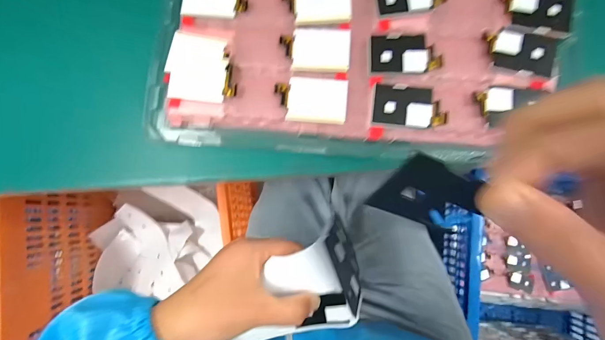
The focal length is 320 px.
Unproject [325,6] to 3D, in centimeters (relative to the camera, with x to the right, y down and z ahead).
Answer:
(1.9, -13.9, 27.4)

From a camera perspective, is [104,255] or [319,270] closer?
[319,270]

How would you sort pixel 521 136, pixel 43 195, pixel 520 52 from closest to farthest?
pixel 521 136 < pixel 520 52 < pixel 43 195

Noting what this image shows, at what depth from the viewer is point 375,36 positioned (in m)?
0.264

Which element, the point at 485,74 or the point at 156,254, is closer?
the point at 485,74

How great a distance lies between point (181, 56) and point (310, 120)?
0.121m

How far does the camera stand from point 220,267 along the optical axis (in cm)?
24.0

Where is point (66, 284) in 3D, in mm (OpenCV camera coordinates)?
(-554, 269, 754)

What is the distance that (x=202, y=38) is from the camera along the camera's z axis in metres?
0.272

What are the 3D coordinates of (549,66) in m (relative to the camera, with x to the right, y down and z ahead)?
(0.194, -0.082, 0.252)

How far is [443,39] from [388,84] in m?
0.062

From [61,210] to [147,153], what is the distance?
617mm

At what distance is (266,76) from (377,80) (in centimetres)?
9.2

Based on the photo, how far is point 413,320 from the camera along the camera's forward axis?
0.395 meters

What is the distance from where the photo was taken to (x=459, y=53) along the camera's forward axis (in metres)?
0.263

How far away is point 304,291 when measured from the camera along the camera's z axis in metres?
0.255

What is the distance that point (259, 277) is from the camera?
246mm

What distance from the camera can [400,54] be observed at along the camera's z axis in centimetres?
26.2

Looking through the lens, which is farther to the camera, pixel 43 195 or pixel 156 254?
pixel 156 254

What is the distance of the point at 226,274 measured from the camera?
0.236 m

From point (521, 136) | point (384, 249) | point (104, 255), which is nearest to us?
point (521, 136)

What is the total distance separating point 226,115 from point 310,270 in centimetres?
14.5

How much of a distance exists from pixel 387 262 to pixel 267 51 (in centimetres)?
32.7
